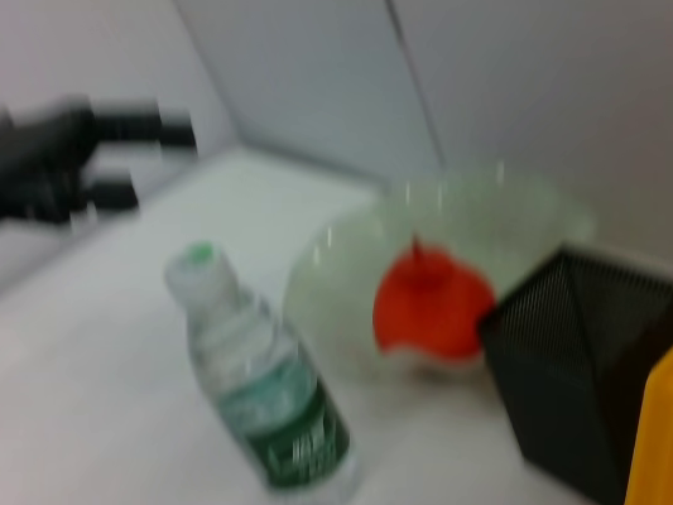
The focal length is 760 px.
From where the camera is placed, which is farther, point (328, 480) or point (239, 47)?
point (239, 47)

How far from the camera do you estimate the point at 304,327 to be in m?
0.541

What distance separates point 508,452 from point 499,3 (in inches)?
10.82

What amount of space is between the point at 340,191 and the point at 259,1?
0.641 ft

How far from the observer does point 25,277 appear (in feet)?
2.839

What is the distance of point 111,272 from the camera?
79.4cm

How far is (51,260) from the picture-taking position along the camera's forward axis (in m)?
0.879

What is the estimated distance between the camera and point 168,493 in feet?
1.679

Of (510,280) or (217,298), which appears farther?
(510,280)

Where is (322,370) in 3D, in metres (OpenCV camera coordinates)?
(-0.010, 0.085, 0.551)

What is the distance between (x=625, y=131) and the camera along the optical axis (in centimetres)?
46.7

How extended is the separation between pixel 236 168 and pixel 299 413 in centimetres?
52.8

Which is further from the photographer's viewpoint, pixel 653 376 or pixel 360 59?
pixel 360 59

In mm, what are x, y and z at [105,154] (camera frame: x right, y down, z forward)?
(-263, -112, 877)

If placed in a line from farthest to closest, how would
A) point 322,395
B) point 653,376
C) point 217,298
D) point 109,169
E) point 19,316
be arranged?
point 109,169
point 19,316
point 322,395
point 217,298
point 653,376

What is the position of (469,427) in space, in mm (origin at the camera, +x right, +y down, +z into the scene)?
(80, 105, 463)

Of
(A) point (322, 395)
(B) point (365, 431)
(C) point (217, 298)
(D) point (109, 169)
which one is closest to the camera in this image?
(C) point (217, 298)

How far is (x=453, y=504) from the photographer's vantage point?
0.424m

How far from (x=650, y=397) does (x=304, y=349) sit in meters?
0.185

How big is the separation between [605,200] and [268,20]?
14.70 inches

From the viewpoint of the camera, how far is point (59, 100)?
2.721 ft

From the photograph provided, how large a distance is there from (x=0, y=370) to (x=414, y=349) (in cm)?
42.4

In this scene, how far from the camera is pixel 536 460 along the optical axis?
0.415m
